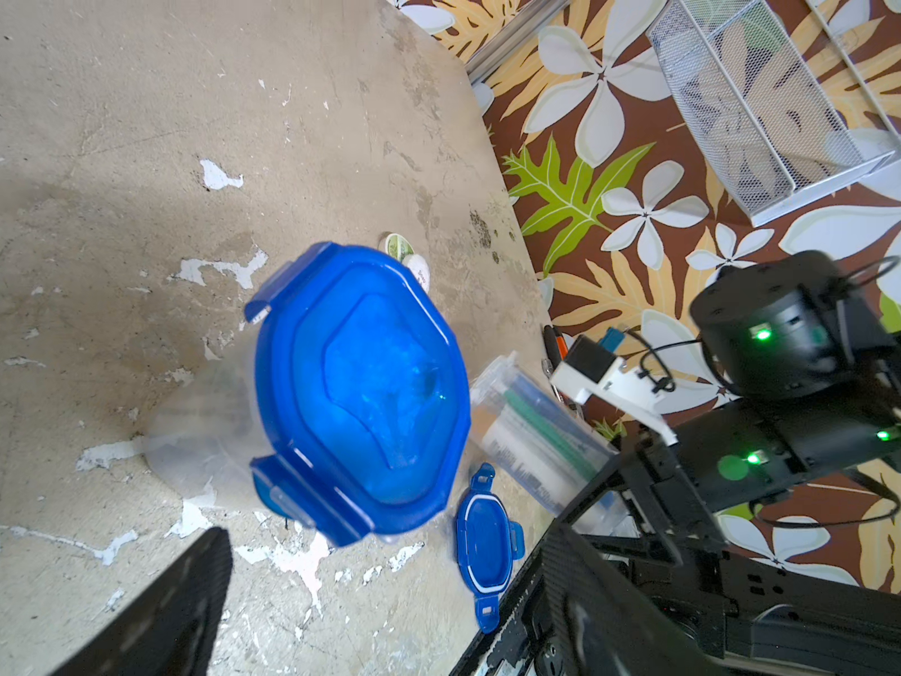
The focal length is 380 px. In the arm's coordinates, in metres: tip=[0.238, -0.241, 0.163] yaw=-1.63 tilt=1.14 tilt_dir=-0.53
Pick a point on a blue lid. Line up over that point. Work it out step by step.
Blue lid: pixel (361, 378)
Going straight down, the gripper lands at: (380, 548)
Offset right in the image ≈ -0.010 m
Offset up in the image ≈ 0.040 m
Image right, in the arm's axes = (cos(yaw), sin(yaw)) = (cos(-1.63), sin(-1.63)) = (-0.059, -0.998)
Image up, in the arm's axes = (-sin(yaw), cos(yaw)) = (0.998, -0.059)
Move = offset right * image right + offset up * image up = -0.010 * (-0.059, -0.998) + 0.040 * (0.998, -0.059) = (0.041, 0.008) m
Goal = tip + move = (0.238, -0.241) + (0.041, 0.008) = (0.279, -0.233) m
Distance to move = sqrt(0.041^2 + 0.008^2) = 0.042 m
Lined up to begin with (within 0.02 m)? 0.042 >= 0.02, so no
